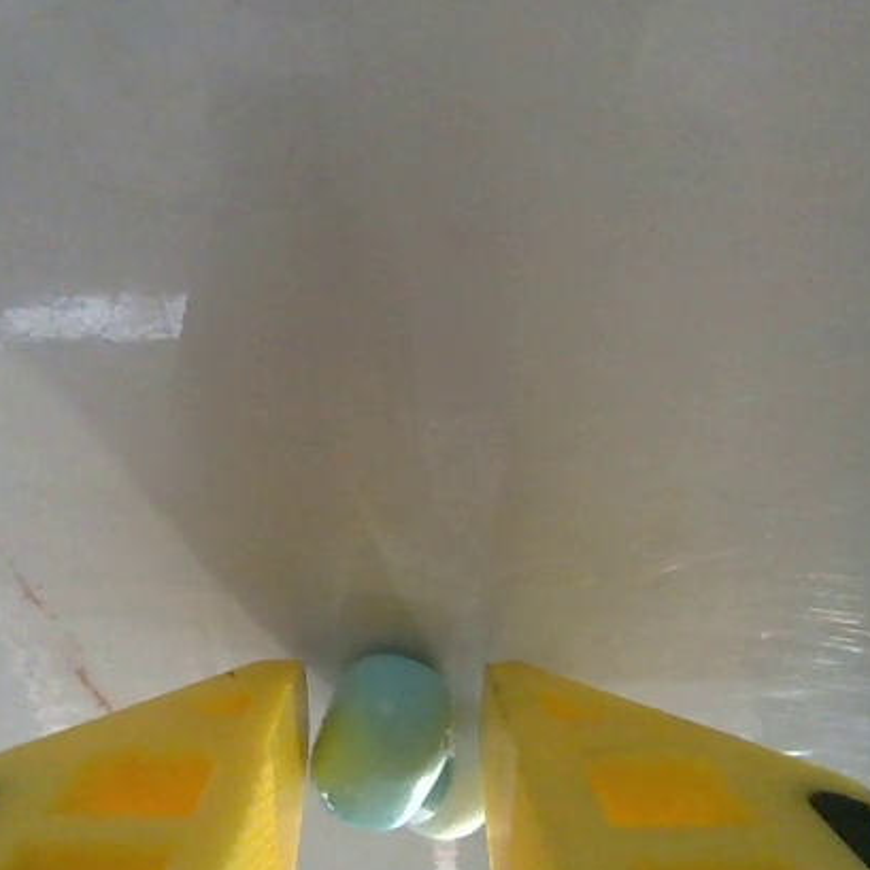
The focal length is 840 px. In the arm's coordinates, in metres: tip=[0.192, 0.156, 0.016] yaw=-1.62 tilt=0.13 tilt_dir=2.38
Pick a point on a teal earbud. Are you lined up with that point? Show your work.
Teal earbud: pixel (383, 739)
Spot straight below the gripper: (395, 700)
Gap right in the image ≈ -0.001 m
Gap up in the image ≈ 0.001 m
Image right, in the arm's axes = (cos(yaw), sin(yaw)) = (cos(-1.62), sin(-1.62)) = (-0.049, -0.999)
Image up, in the arm's axes = (-sin(yaw), cos(yaw)) = (0.999, -0.049)
Move = gap right · image right + gap up · image up = -0.001 · (-0.049, -0.999) + 0.001 · (0.999, -0.049) = (0.001, 0.001) m
New position = tip + move = (0.192, 0.156) + (0.001, 0.001) = (0.193, 0.157) m
Distance to move = √(0.001² + 0.001²) = 0.001 m
Lined up (within 0.02 m)? 0.001 < 0.02, so yes
